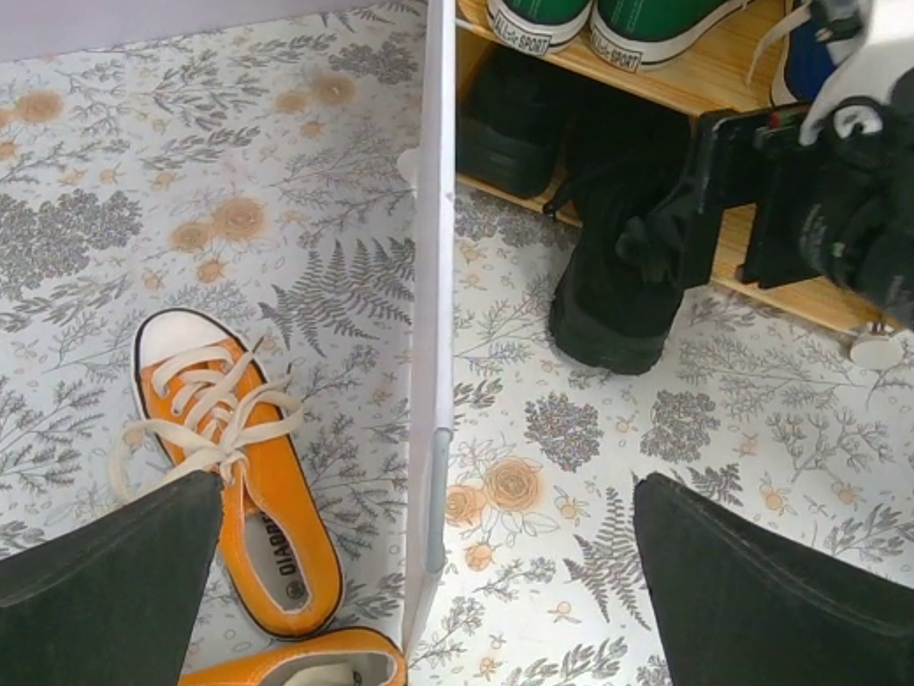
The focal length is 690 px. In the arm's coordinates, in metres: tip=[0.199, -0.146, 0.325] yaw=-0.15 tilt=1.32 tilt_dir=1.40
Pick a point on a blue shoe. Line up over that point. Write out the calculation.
Blue shoe: pixel (807, 65)
Spot straight below the gripper: (393, 638)
Error right in the picture: about 0.245 m
Error up in the picture: about 0.327 m
Picture right, in the arm's axes = (cos(yaw), sin(yaw)) = (cos(-0.15), sin(-0.15)) = (0.989, -0.149)
Picture up, in the arm's axes = (-sin(yaw), cos(yaw)) = (0.149, 0.989)
Move = error right * picture right + error up * picture up = 0.245 * (0.989, -0.149) + 0.327 * (0.149, 0.989) = (0.291, 0.287) m
Target = tip + move = (0.199, -0.146) + (0.291, 0.287) = (0.490, 0.141) m
Length of the move = sqrt(0.291^2 + 0.287^2) = 0.409 m
Lined up to begin with (within 0.02 m)? 0.409 >= 0.02, so no
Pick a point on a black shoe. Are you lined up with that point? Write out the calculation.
Black shoe: pixel (616, 305)
Spot straight below the gripper: (393, 638)
Error right in the picture: about 0.145 m
Error up in the picture: about 0.218 m
Picture right, in the arm's axes = (cos(yaw), sin(yaw)) = (cos(-0.15), sin(-0.15)) = (0.989, -0.149)
Picture up, in the arm's axes = (-sin(yaw), cos(yaw)) = (0.149, 0.989)
Move = error right * picture right + error up * picture up = 0.145 * (0.989, -0.149) + 0.218 * (0.149, 0.989) = (0.176, 0.194) m
Target = tip + move = (0.199, -0.146) + (0.176, 0.194) = (0.375, 0.048) m
Length of the move = sqrt(0.176^2 + 0.194^2) = 0.262 m
Lined up (within 0.02 m)? 0.262 >= 0.02, so no
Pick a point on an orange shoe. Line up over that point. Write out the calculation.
Orange shoe: pixel (210, 405)
Spot straight below the gripper: (393, 638)
Error right in the picture: about -0.122 m
Error up in the picture: about 0.137 m
Picture right, in the arm's axes = (cos(yaw), sin(yaw)) = (cos(-0.15), sin(-0.15)) = (0.989, -0.149)
Picture up, in the arm's axes = (-sin(yaw), cos(yaw)) = (0.149, 0.989)
Move = error right * picture right + error up * picture up = -0.122 * (0.989, -0.149) + 0.137 * (0.149, 0.989) = (-0.100, 0.154) m
Target = tip + move = (0.199, -0.146) + (-0.100, 0.154) = (0.099, 0.008) m
Length of the move = sqrt((-0.100)^2 + 0.154^2) = 0.184 m
Lined up to begin with (within 0.02 m)? 0.184 >= 0.02, so no
